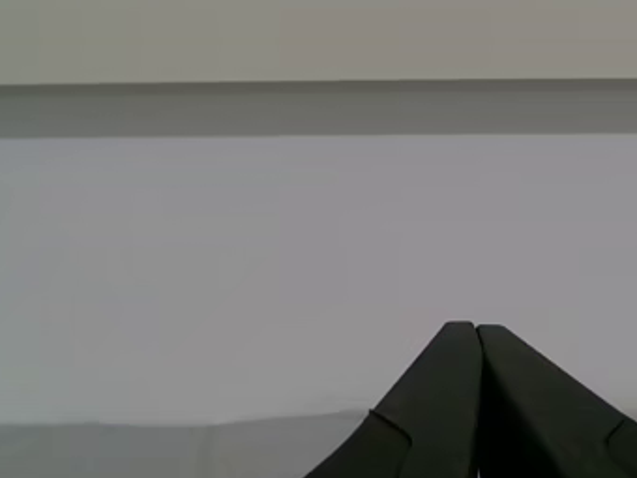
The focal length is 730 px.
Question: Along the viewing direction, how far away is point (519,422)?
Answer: 7.4 centimeters from the camera.

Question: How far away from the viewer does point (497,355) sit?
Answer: Roughly 9.0 centimeters.

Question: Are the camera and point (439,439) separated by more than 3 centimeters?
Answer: Yes.

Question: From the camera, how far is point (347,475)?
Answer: Point (347,475) sits about 6.2 centimeters away.

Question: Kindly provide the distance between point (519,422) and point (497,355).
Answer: Just about 1.7 centimeters.

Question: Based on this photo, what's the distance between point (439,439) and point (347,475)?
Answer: I get 1.0 centimeters.

